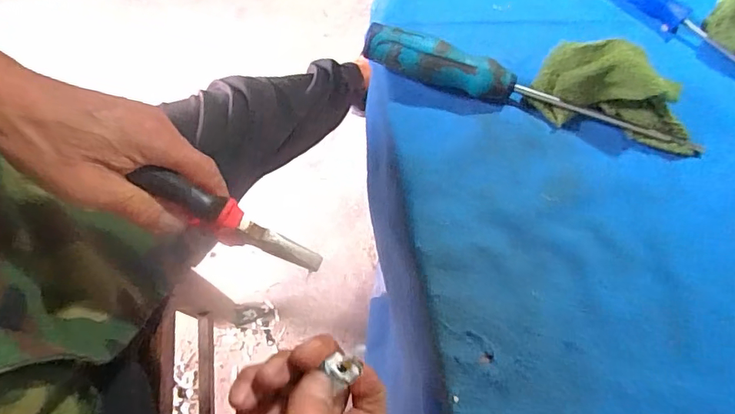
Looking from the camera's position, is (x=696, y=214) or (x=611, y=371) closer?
(x=611, y=371)

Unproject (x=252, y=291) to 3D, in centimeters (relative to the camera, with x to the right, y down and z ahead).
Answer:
(-21.7, 15.9, 92.2)

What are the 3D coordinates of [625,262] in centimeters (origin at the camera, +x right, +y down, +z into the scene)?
(16.8, 3.6, 31.8)

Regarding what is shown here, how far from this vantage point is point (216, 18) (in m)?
1.141

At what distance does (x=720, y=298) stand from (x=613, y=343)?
0.084 m

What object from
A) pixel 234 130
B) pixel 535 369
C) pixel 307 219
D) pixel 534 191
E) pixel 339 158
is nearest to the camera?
pixel 535 369

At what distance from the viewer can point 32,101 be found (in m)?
0.279

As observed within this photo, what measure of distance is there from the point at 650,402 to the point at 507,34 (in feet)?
0.882

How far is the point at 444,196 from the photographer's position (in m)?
0.324

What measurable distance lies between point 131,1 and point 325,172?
627 millimetres

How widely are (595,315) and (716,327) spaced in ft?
0.258

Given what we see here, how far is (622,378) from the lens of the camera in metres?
0.291

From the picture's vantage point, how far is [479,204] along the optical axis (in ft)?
1.056

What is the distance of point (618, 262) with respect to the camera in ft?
1.042

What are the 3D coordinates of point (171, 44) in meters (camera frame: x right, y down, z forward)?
(-0.464, -0.386, 1.158)

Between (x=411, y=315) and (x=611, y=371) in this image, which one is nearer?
(x=611, y=371)

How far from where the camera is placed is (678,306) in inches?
12.19

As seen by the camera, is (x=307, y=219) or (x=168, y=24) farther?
(x=168, y=24)

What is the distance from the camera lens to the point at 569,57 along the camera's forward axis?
0.333 m

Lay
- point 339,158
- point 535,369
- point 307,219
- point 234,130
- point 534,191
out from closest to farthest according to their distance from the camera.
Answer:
point 535,369, point 534,191, point 234,130, point 307,219, point 339,158

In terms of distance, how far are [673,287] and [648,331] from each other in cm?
3.6

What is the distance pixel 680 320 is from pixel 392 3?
11.80 inches

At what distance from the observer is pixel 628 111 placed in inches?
13.86
